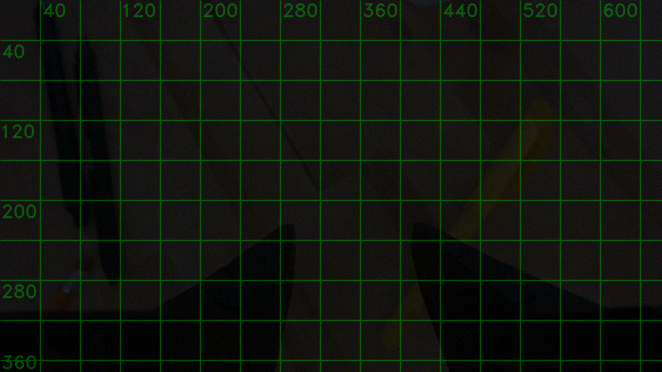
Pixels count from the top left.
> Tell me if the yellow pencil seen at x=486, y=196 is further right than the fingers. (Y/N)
Y
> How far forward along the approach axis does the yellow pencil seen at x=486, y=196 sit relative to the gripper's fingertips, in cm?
5.1
